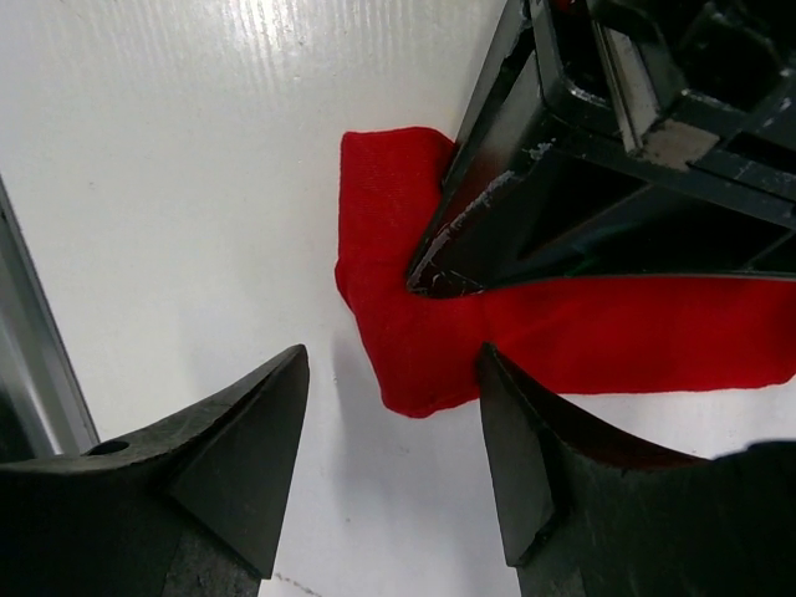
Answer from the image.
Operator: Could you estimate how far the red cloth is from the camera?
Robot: 0.168 meters
